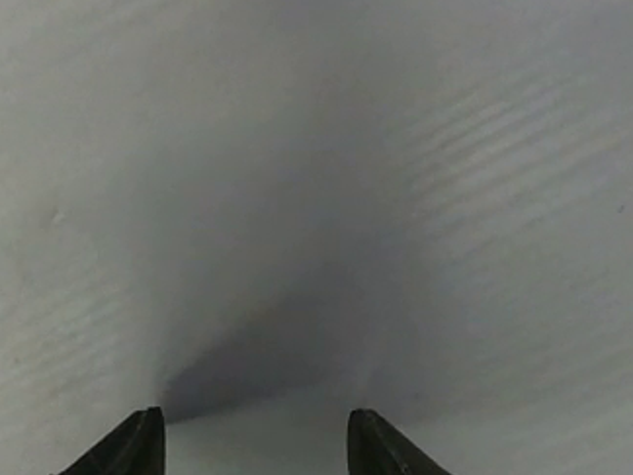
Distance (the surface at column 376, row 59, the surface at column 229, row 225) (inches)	1.5
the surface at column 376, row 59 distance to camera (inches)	5.2
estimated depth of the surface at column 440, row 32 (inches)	5.2
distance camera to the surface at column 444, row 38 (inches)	5.2
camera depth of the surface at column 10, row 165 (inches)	5.4
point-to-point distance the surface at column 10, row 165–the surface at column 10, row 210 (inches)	0.3
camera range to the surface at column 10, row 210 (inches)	5.5
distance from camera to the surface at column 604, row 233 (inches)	5.7
